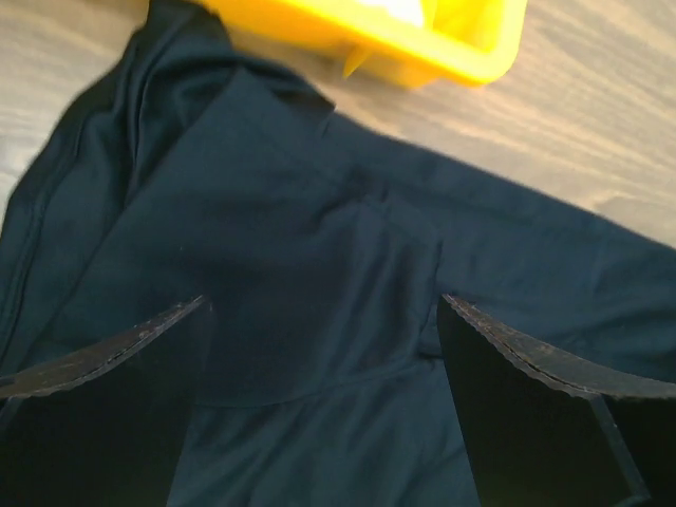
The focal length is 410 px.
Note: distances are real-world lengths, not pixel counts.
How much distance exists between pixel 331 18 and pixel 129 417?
0.493ft

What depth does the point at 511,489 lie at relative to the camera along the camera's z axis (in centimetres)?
9.0

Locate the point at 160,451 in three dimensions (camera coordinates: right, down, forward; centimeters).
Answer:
(-4.8, 5.1, 10.9)

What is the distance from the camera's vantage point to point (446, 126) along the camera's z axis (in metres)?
0.246

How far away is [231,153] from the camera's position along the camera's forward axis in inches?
8.04

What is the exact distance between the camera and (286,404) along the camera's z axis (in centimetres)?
21.8

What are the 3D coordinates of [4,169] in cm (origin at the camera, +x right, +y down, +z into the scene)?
(-14.4, -3.8, 17.5)

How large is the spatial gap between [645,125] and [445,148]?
6.93 inches

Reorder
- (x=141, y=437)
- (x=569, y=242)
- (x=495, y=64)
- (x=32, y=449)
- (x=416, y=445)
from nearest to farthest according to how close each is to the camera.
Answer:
(x=32, y=449) → (x=141, y=437) → (x=495, y=64) → (x=416, y=445) → (x=569, y=242)

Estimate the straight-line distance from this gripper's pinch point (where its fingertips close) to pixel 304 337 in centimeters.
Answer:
7.6

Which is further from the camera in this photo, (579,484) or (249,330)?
(249,330)

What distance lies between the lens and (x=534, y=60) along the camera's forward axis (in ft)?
0.871

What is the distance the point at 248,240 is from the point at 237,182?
2.9 centimetres

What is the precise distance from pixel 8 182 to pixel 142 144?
0.184 feet

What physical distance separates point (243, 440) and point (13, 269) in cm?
13.1

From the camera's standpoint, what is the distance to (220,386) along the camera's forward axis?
20.4 cm

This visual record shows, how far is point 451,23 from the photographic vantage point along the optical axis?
218 mm

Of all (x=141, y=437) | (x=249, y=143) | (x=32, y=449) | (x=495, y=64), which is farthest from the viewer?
(x=249, y=143)

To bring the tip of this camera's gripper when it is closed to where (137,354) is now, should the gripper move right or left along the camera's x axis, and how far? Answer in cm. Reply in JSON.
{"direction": "left", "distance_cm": 4.2}

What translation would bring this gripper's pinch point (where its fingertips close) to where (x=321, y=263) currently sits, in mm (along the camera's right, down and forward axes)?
(-5, -14, 73)

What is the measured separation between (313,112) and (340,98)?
0.061 feet

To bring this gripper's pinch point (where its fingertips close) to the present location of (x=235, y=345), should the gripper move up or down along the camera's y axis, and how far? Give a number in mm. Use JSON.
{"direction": "down", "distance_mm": 27}

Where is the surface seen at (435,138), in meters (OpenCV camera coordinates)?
(0.056, -0.071, 0.244)

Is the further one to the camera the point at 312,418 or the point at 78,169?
the point at 312,418

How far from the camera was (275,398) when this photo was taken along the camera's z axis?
214 mm

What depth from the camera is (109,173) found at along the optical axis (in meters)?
0.187

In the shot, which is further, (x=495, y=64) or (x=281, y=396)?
(x=281, y=396)
